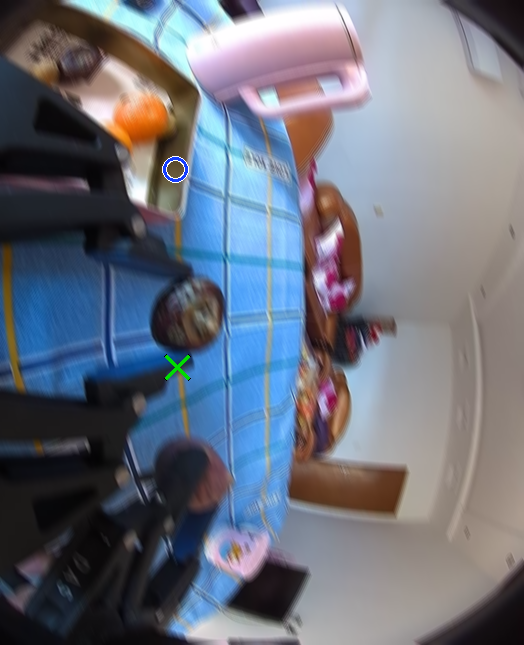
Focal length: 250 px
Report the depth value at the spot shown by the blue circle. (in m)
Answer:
0.172
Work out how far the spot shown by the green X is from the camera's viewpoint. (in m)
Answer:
0.104
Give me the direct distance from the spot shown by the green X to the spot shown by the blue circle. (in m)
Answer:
0.161
